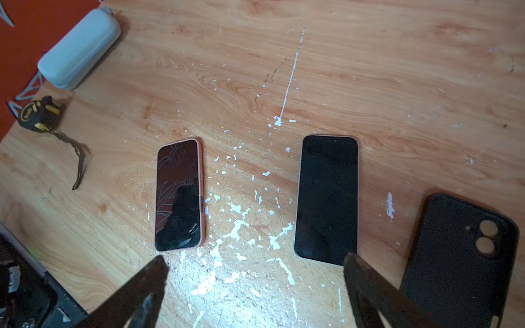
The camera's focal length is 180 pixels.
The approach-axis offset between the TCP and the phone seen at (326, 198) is 122 mm.
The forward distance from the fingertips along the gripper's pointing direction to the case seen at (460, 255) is 68 mm.
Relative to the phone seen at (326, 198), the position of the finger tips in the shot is lower.
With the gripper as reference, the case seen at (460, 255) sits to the right.
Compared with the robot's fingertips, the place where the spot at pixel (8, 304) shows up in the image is lower.
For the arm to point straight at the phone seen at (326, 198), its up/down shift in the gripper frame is 53 mm down.
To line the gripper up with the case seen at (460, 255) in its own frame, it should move 209 mm right and 79 mm down.
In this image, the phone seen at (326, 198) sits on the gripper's right.
